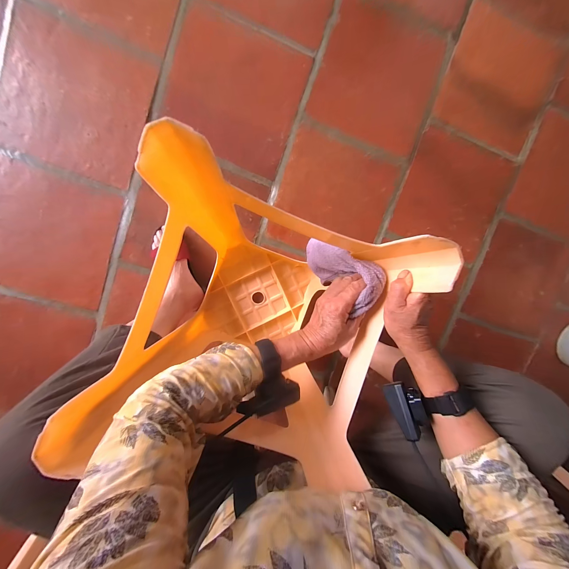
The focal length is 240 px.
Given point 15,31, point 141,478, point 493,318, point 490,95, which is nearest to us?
point 141,478

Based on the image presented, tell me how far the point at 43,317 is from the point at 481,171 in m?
1.307

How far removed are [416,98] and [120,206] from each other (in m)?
0.849

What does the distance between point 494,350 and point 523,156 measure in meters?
0.641

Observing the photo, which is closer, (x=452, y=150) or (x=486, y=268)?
(x=452, y=150)

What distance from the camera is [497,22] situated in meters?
0.641

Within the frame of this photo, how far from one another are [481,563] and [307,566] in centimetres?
22.4

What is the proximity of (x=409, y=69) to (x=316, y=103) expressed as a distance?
26.7 cm

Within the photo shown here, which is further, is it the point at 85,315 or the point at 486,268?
the point at 486,268

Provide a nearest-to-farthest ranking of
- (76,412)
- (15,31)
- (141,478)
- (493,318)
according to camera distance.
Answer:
(141,478) → (76,412) → (15,31) → (493,318)

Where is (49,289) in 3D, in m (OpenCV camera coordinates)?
(-0.633, 0.014, 0.644)

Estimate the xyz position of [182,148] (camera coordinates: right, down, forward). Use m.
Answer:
(-0.109, -0.145, 0.255)

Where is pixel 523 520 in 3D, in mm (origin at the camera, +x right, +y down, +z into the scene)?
(246, 242, 246)

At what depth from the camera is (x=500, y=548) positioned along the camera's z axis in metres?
0.244

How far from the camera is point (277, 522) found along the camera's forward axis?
19.6 centimetres

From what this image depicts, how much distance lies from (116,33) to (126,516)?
2.952 ft

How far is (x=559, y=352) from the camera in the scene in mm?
871

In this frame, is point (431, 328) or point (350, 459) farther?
point (431, 328)

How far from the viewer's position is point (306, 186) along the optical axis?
2.152ft

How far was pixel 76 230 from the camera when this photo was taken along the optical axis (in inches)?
24.51

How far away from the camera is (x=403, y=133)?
669mm

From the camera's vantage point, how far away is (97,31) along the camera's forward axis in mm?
563

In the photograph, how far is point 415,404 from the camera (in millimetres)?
312
